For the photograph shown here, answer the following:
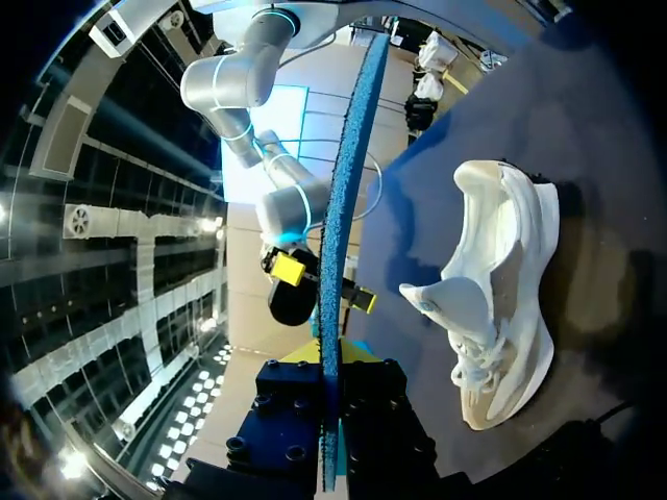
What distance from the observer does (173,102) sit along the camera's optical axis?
3092 mm

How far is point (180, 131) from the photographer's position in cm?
374.9

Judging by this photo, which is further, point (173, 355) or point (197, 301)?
point (197, 301)

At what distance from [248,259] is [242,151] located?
1962mm

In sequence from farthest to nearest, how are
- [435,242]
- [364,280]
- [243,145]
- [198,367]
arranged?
[198,367] → [364,280] → [243,145] → [435,242]

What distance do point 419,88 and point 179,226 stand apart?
18.771ft

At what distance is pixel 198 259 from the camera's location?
5.614 m

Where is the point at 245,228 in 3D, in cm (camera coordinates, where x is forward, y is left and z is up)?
(220.9, 92.0, 28.3)

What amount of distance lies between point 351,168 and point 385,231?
0.683m

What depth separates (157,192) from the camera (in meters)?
3.643

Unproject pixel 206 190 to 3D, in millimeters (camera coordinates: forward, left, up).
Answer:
(5427, 3605, 1877)

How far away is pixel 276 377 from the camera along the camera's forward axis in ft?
0.231

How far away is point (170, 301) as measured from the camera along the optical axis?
448.6 centimetres

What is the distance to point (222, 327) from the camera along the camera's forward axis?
21.671 feet

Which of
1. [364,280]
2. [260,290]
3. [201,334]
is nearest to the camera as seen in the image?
[364,280]

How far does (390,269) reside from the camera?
63.1cm

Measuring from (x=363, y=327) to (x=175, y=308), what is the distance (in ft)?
19.445

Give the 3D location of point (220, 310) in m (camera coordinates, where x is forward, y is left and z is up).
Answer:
(6.556, 3.737, -1.869)

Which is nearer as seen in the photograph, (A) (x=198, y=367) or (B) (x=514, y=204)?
(B) (x=514, y=204)

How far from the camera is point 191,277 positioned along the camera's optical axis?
5347 millimetres

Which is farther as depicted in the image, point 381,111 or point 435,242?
point 381,111

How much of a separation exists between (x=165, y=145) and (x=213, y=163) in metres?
1.959

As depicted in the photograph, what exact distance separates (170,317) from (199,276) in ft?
5.319
